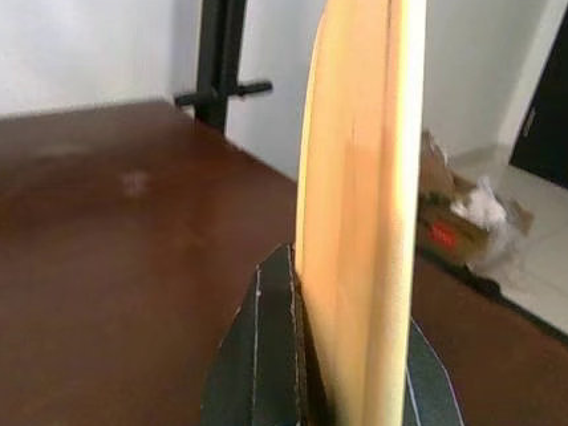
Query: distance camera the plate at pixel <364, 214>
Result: 6.6 centimetres
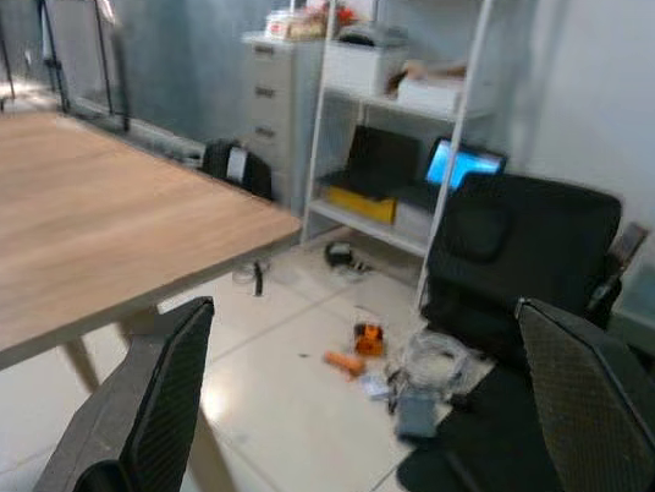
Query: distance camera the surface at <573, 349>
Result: 8.6 centimetres
